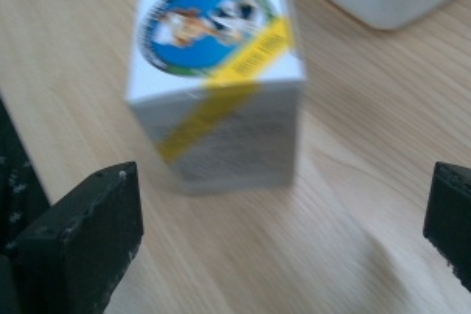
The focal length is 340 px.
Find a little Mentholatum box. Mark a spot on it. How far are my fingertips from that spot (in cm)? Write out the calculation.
Where the fingertips would meet: pixel (279, 178), depth ~ 11.2 cm
Little Mentholatum box: pixel (218, 76), depth ~ 9.2 cm
Forward = object depth - fingertip depth = 9.2 - 11.2 = -2.0 cm
Right of the fingertips ~ -1.8 cm
Down from the fingertips ~ -2.9 cm
Total distance = sqrt(forward**2 + right**2 + down**2) = sqrt((-2.0)**2 + (-1.8)**2 + (-2.9)**2) = 4.0 cm
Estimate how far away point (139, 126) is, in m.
0.160
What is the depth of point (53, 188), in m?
0.148
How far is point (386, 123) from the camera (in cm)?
14.9
